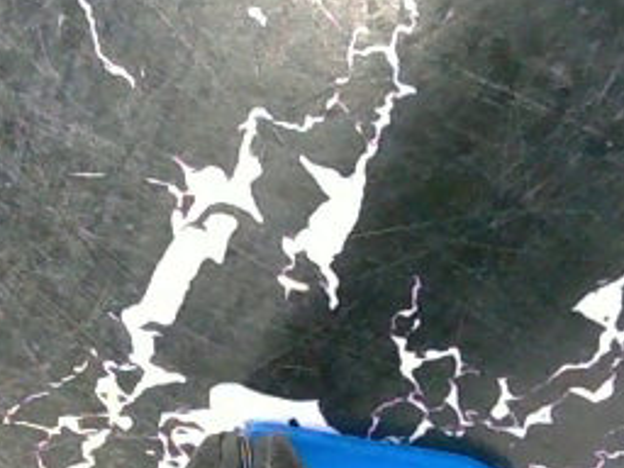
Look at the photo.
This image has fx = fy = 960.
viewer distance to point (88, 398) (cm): 16
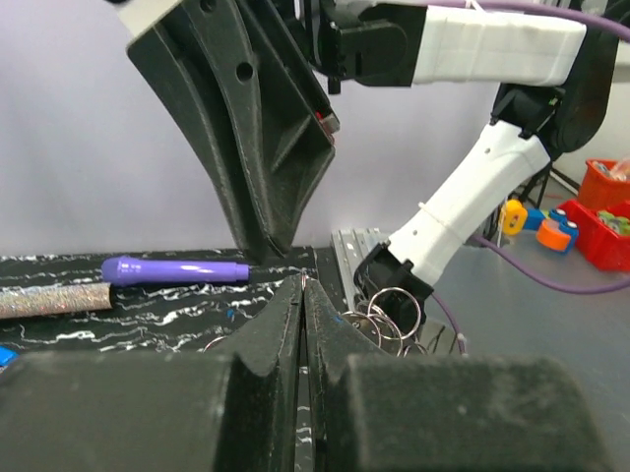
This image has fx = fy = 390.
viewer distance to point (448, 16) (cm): 29
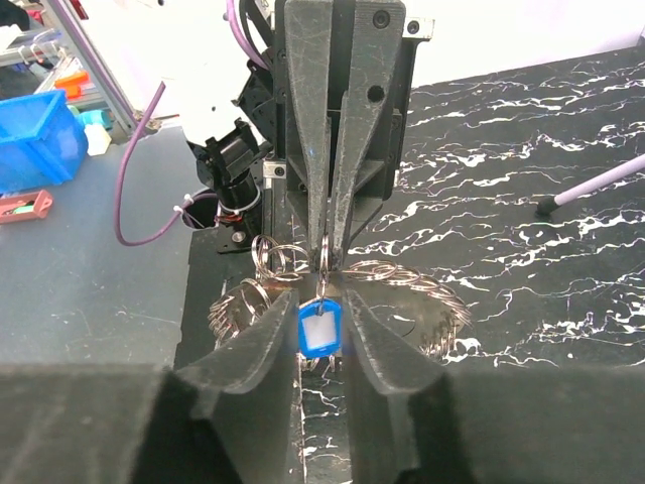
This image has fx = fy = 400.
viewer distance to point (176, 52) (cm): 42
